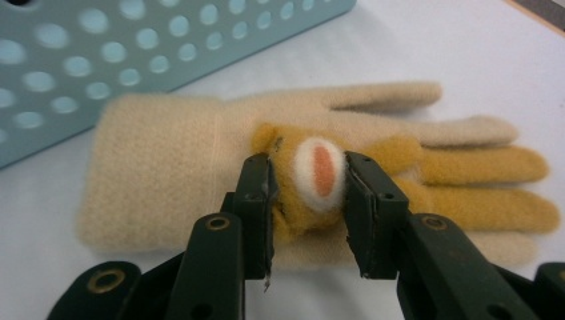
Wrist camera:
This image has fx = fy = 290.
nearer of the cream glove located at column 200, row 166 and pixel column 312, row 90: cream glove located at column 200, row 166
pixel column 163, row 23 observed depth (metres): 0.125
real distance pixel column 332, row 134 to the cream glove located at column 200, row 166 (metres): 0.047
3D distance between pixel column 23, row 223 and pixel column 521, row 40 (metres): 0.292
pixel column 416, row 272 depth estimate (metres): 0.065
